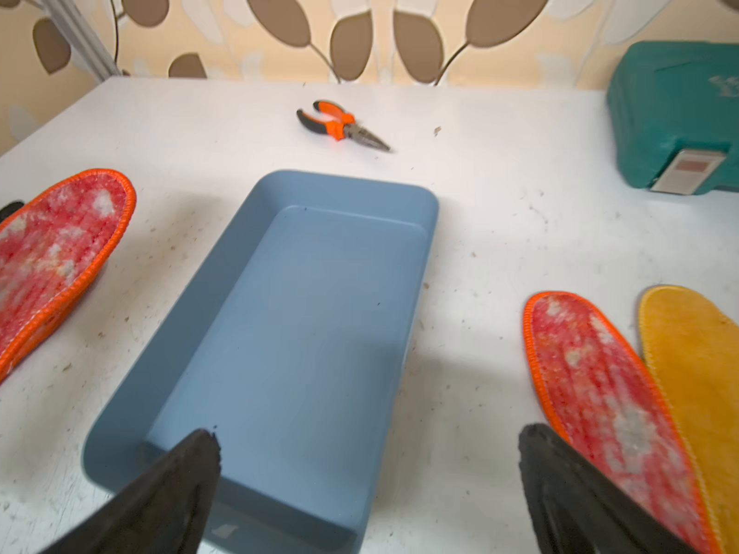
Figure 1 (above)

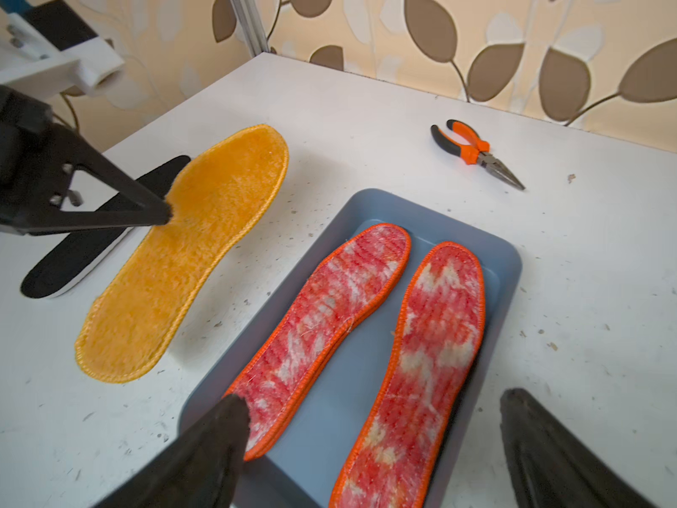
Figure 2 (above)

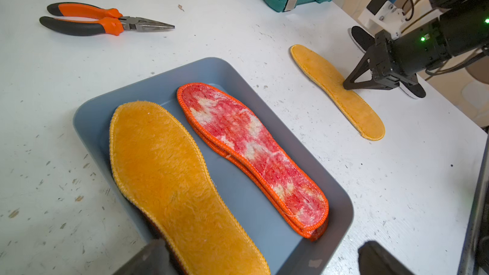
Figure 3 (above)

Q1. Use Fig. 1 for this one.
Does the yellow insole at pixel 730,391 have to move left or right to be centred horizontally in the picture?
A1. Left.

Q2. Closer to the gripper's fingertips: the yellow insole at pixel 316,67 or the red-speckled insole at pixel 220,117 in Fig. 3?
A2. The red-speckled insole.

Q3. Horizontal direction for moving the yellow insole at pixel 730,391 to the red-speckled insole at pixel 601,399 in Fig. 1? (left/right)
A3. Left.

